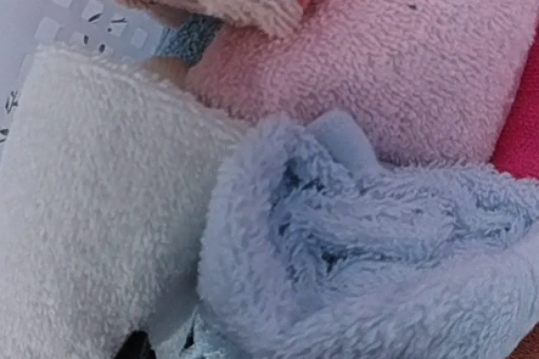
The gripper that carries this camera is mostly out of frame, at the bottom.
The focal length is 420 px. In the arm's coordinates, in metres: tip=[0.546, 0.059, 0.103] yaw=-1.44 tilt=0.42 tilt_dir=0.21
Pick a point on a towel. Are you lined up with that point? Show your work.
Towel: at (399, 279)
Spot straight below the gripper: (238, 242)
Offset right in the image ≈ 0.030 m
Offset up in the image ≈ 0.027 m (as if seen from straight overhead; perspective puts the point's pixel below the landing spot)
Image right, in the arm's axes = (cos(yaw), sin(yaw)) = (cos(-1.44), sin(-1.44)) = (0.130, -0.991)
Image up, in the arm's axes = (-sin(yaw), cos(yaw)) = (0.991, 0.130)
Move = offset right * image right + offset up * image up = 0.030 * (0.130, -0.991) + 0.027 * (0.991, 0.130) = (0.031, -0.026) m
Target = tip + move = (0.546, 0.059) + (0.031, -0.026) = (0.577, 0.033) m
Distance to move = sqrt(0.031^2 + (-0.026)^2) = 0.040 m
Lined up (within 0.02 m)? 0.040 >= 0.02, so no
